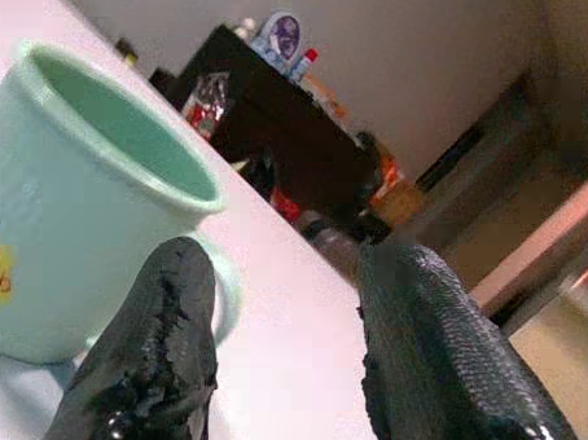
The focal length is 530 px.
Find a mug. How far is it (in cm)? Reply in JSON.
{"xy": [57, 214], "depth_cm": 14.2}
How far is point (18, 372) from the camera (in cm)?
16.7
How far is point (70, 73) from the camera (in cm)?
18.5
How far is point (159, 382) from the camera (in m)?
0.06
